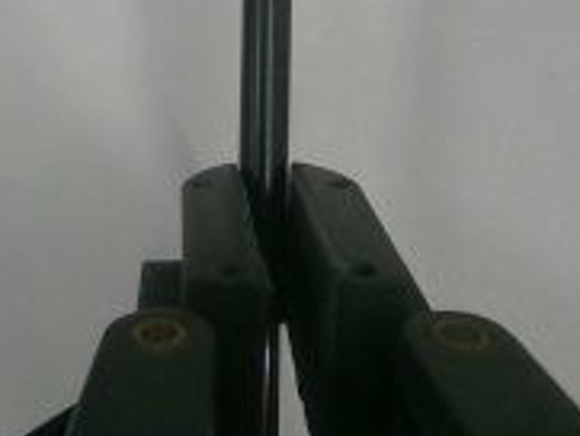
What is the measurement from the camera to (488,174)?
157 millimetres

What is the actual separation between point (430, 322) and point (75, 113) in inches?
4.19

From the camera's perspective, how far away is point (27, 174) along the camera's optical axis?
152 millimetres

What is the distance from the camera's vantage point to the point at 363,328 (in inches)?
3.05

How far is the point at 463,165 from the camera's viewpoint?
0.514ft

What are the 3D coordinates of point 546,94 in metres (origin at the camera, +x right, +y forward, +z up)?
(0.055, 0.159, 0.027)

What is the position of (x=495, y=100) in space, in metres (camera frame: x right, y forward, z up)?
(0.044, 0.158, 0.026)

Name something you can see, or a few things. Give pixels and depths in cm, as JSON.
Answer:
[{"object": "stick", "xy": [264, 4], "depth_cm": 9.2}]

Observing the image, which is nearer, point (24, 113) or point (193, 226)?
point (193, 226)

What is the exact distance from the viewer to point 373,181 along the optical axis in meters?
0.155

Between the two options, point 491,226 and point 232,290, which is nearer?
point 232,290

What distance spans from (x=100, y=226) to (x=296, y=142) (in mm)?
47

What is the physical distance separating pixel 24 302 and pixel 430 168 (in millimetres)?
94

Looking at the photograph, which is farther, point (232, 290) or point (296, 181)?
point (296, 181)

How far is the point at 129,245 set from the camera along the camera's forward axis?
0.151 metres

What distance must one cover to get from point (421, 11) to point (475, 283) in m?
0.061

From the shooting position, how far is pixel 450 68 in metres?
0.159

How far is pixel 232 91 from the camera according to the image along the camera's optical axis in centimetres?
15.6
